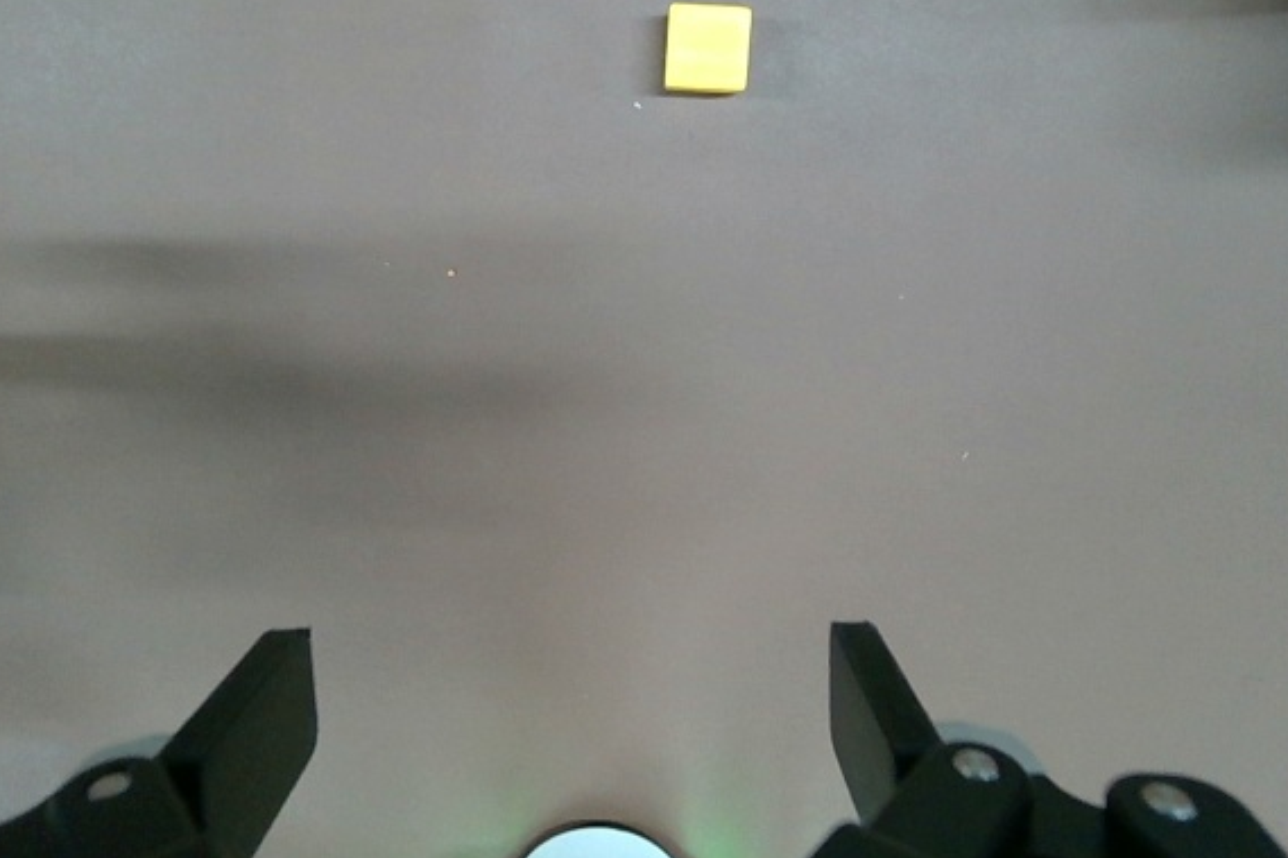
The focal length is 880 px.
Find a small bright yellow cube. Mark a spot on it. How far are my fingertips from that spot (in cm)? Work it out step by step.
Where the fingertips would meet: pixel (572, 641), depth ≈ 16.4 cm
Small bright yellow cube: pixel (707, 37), depth ≈ 52.8 cm
Ahead = object depth − fingertip depth = 52.8 − 16.4 = 36.4 cm
Right of the fingertips ≈ 5.7 cm
Down from the fingertips ≈ -23.2 cm
Straight-line distance = √(ahead² + right² + down²) = √(36.4² + 5.7² + (-23.2)²) = 43.5 cm
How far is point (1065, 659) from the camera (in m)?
0.661
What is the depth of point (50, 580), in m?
0.670
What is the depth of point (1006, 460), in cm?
62.9
